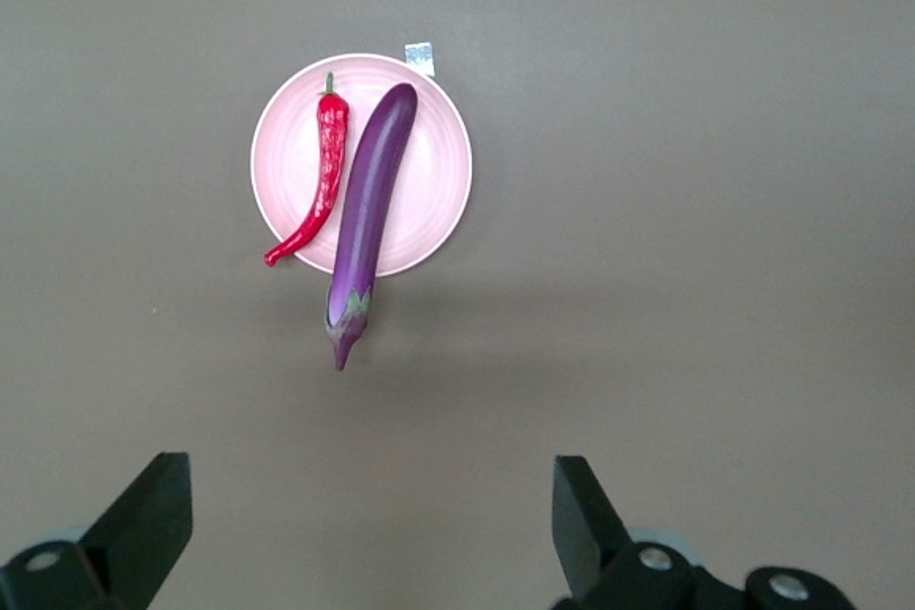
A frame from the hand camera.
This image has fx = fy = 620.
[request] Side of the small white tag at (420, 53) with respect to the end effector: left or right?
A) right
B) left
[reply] A
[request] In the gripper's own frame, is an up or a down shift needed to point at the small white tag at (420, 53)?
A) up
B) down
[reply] A
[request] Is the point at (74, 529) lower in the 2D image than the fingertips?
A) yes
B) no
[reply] A
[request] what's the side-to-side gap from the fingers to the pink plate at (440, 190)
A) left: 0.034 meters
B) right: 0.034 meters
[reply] B
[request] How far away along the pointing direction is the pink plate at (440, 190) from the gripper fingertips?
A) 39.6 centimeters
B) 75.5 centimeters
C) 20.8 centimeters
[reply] A
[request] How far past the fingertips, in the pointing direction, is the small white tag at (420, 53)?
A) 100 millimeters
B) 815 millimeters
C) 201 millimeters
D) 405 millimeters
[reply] D
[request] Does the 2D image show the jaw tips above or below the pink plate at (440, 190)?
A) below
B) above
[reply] A
